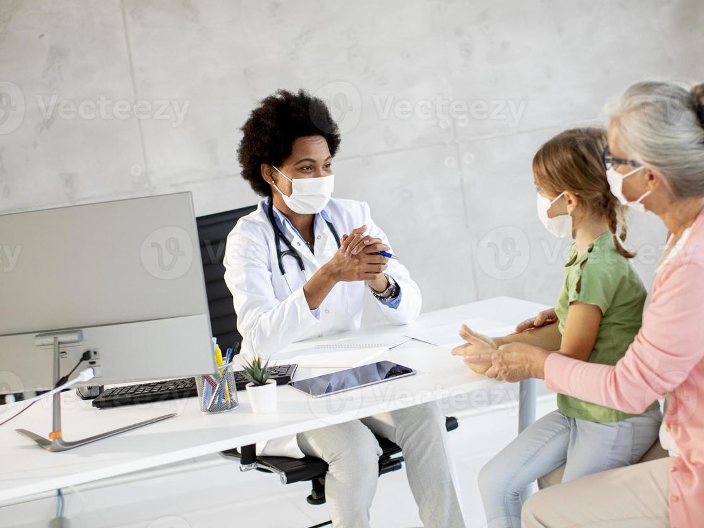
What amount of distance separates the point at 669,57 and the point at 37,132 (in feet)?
10.1

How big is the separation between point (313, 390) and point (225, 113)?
2.11 m

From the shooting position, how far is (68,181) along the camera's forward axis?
3.66 meters

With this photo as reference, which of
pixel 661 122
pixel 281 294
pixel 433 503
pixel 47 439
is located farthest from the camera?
pixel 281 294

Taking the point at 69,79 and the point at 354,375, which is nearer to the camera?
the point at 354,375

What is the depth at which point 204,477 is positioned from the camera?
12.6 feet

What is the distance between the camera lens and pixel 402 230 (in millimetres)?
3894

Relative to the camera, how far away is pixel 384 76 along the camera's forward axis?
3.82m

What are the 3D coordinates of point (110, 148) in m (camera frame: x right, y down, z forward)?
(-1.10, -0.53, 3.68)

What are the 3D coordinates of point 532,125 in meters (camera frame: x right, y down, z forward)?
(0.90, -0.69, 3.96)

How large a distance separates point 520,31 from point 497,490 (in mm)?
2648

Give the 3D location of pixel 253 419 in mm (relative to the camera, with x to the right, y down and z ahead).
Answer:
(-222, 351, 1802)

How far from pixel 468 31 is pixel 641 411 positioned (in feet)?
8.77

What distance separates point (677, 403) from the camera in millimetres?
1570

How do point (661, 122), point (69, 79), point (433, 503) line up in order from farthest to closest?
point (69, 79) → point (433, 503) → point (661, 122)

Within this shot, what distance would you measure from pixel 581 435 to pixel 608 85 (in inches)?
103

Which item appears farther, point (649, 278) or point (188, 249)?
point (649, 278)

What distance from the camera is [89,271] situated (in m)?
1.84

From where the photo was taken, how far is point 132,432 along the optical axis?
183 centimetres

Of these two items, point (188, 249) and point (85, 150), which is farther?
point (85, 150)

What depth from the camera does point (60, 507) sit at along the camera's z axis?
3756mm

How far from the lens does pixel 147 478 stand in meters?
3.85

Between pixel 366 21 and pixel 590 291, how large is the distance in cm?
240
